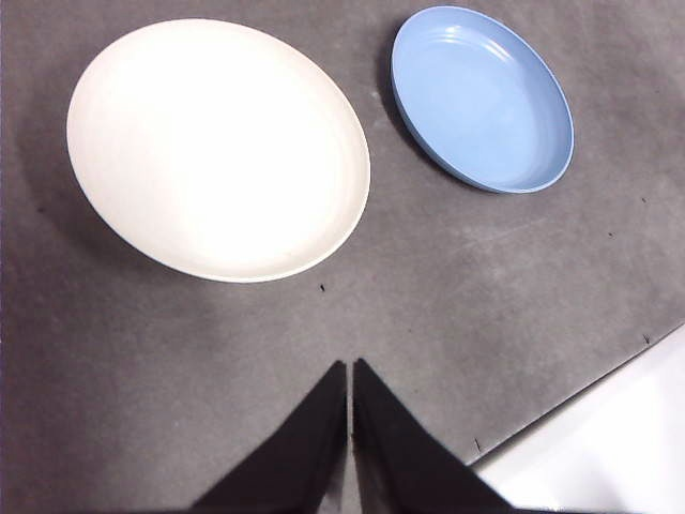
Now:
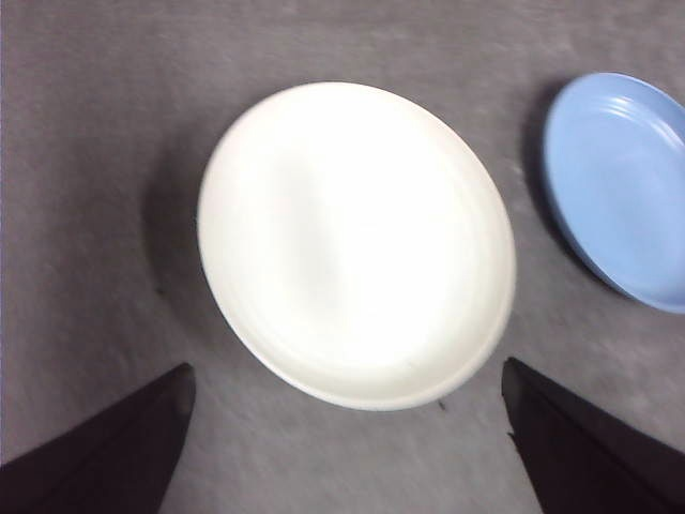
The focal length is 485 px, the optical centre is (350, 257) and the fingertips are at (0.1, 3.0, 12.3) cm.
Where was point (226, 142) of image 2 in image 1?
[89, 76]
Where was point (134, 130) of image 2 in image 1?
[4, 74]
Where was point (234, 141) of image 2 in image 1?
[97, 75]
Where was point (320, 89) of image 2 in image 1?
[176, 25]
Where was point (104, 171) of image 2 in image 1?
out of view
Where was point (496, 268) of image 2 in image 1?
[357, 169]
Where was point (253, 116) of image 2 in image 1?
[113, 51]
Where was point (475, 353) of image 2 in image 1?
[342, 236]
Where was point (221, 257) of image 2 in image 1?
[93, 171]
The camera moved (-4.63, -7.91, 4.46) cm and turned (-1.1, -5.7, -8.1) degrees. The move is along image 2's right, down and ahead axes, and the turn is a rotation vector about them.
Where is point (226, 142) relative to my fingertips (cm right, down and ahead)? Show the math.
In image 1: (89, 76)
Lens distortion: small
With the camera's turn undone = (89, 76) rotated by (1.1, 5.7, 8.1) degrees = (173, 43)
Parallax in y = 43 - 142 = -99 px
Pixels from centre = 43 - 257 = -214 px
Depth = (focal length * move down - pixels from centre * move ahead) / parallax = (485 * (-7.91) - (-214) * 4.46) / (-99) = (-3836.35 - (-954.44)) / (-99) = -2881.91 / (-99) = 29.1 cm
Right of the camera = (x - centre x) * depth / focal length = (226 - 350) * 29.1 / 485 = -7.4 cm
Down from the camera = (y - centre y) * depth / focal length = (142 - 257) * 29.1 / 485 = -6.9 cm
Offset = (right, down, depth) - fingertips = (-7.4, -6.9, 29.1) - (0.1, 3.0, 12.3) = (-7.5, -9.9, 16.8) cm
Between the fingers? no
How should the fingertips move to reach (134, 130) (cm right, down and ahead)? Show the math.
In image 1: (4, 74)
Lens distortion: small
With the camera's turn undone = (4, 74) rotated by (1.1, 5.7, 8.1) degrees = (97, 33)
Parallax in y = 33 - 130 = -97 px
Pixels from centre = 33 - 257 = -224 px
Depth = (focal length * move down - pixels from centre * move ahead) / parallax = (485 * (-7.91) - (-224) * 4.46) / (-97) = (-3836.35 - (-999.04)) / (-97) = -2837.31 / (-97) = 29.3 cm
Right of the camera = (x - centre x) * depth / focal length = (134 - 350) * 29.3 / 485 = -13.0 cm
Down from the camera = (y - centre y) * depth / focal length = (130 - 257) * 29.3 / 485 = -7.7 cm
Offset = (right, down, depth) - fingertips = (-13.0, -7.7, 29.3) - (0.1, 3.0, 12.3) = (-13.1, -10.7, 17.0) cm
Between the fingers? no
